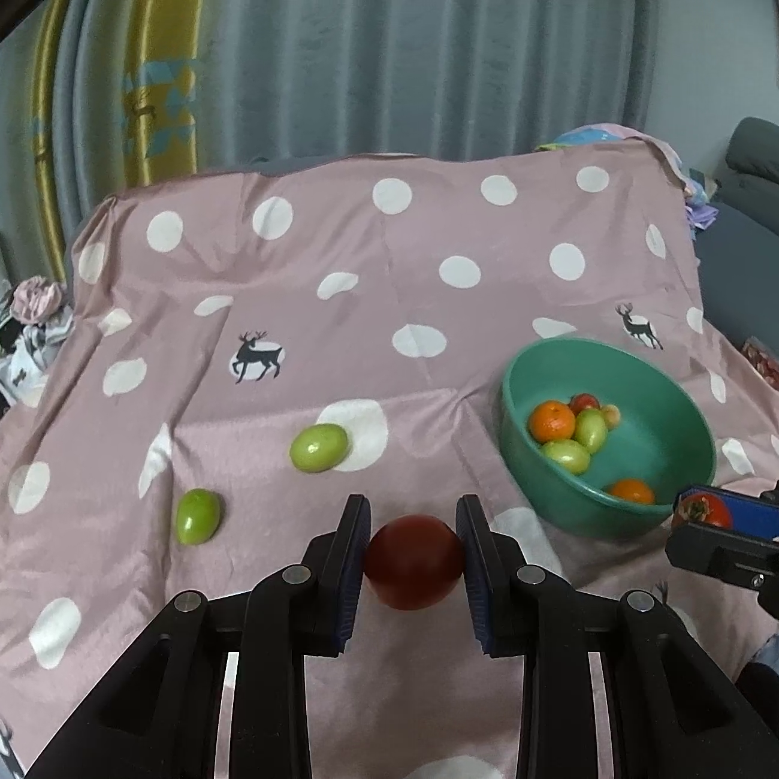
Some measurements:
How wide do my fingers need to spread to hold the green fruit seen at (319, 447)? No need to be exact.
~51 millimetres
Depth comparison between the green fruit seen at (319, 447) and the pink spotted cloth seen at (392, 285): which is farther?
the pink spotted cloth
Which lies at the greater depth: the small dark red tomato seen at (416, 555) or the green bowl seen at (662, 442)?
the green bowl
